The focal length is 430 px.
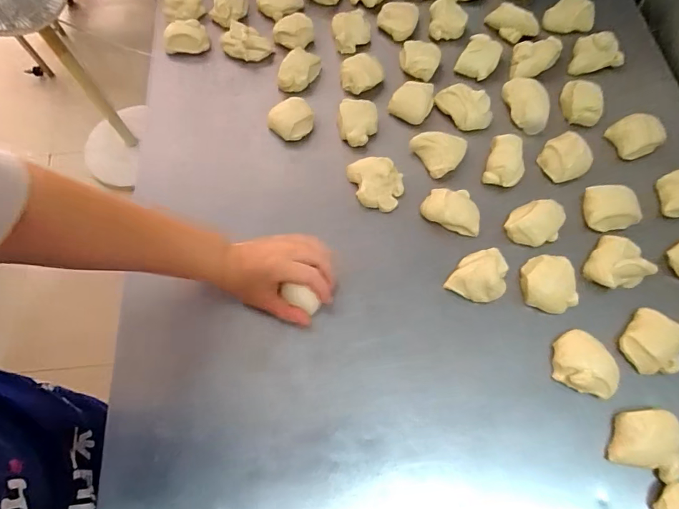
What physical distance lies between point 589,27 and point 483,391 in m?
0.61

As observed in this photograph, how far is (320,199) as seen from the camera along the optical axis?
576 mm

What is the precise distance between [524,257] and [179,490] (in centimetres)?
46.7

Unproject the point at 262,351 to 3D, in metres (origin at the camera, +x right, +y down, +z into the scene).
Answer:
(-0.089, 0.112, 0.493)

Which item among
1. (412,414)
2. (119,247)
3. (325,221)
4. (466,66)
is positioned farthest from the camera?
(466,66)

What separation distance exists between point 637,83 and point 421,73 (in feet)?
1.03

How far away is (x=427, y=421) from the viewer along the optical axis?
453 millimetres

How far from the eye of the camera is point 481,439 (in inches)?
17.40

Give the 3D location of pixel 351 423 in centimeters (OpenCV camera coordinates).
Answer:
(1.3, 18.1, 45.6)

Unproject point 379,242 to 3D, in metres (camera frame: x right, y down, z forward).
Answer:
(0.051, -0.015, 0.548)

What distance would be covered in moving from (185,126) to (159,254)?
0.28 meters

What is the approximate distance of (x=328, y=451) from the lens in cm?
44.6

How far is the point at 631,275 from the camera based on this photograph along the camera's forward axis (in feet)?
1.61

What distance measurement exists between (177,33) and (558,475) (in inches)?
30.60

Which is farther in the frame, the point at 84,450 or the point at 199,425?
the point at 84,450

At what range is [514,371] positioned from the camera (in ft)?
1.55

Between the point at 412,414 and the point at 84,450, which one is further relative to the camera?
the point at 84,450

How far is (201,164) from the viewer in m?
0.60

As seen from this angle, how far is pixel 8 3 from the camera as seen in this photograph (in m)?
0.95

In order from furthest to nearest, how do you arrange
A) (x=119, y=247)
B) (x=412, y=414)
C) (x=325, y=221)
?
(x=325, y=221) → (x=412, y=414) → (x=119, y=247)

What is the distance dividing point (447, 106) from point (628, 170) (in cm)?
25.6

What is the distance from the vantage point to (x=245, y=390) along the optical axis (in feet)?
1.56
